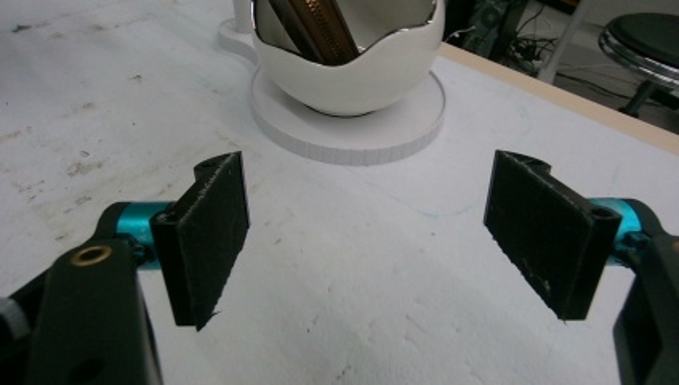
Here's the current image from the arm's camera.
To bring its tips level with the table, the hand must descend 88 millimetres.
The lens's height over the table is 175 millimetres.
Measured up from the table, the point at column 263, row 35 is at 67 millimetres.
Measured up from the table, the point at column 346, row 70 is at 69 millimetres.
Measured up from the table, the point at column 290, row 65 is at 64 millimetres.
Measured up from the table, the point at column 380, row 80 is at 59 millimetres.
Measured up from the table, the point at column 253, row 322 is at 0 millimetres.
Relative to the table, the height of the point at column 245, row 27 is 18 millimetres.
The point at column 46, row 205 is 0 millimetres above the table.
